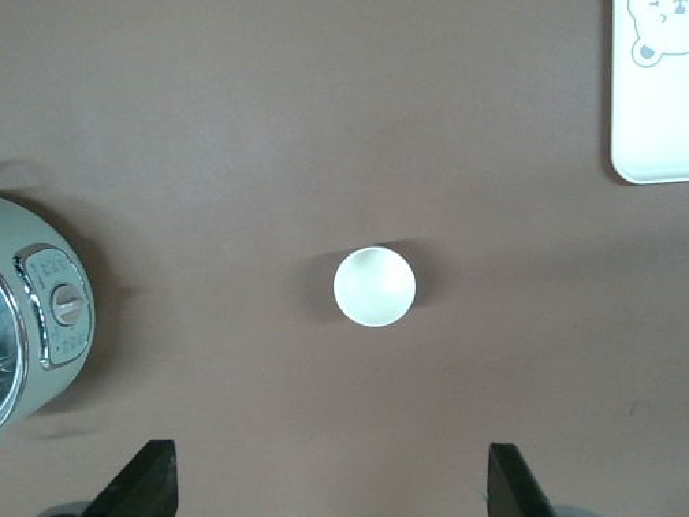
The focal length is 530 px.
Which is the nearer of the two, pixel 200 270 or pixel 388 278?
pixel 388 278

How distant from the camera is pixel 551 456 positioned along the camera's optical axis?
23.86 inches

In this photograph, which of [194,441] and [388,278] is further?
[194,441]

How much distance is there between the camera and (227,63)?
555 mm

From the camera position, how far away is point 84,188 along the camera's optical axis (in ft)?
1.926

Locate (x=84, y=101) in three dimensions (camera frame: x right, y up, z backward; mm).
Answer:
(-274, 165, -571)

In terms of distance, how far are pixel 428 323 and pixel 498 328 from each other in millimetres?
78

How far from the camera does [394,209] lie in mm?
570

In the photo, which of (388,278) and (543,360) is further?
(543,360)

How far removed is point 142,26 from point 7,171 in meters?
0.218

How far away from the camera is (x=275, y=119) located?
562 millimetres

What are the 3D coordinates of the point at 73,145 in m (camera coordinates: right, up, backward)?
(-0.291, 0.121, -0.580)

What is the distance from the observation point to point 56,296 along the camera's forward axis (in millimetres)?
520

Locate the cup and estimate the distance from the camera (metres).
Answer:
[375,286], 0.552 metres

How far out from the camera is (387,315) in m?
0.512

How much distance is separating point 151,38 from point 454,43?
0.311 metres

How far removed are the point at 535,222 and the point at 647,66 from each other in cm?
19.0

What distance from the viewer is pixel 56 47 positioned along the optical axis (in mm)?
563
